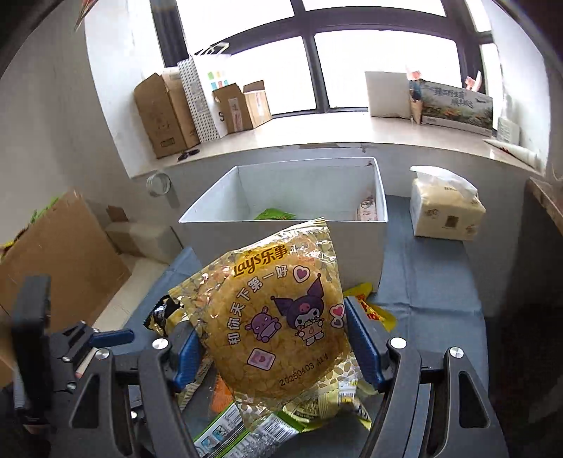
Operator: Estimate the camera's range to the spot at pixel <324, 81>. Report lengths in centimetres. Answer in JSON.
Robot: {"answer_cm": 74.8}
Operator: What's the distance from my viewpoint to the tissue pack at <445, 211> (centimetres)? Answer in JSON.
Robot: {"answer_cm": 27.7}
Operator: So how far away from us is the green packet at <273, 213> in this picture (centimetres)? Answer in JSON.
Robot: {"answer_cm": 47.8}
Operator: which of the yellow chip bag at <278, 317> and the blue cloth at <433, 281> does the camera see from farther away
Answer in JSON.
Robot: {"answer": "blue cloth"}
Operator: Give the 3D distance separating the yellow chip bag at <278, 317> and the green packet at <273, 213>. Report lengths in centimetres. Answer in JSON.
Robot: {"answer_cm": 40.2}
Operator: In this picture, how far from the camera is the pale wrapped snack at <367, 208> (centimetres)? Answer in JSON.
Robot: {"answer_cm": 33.6}
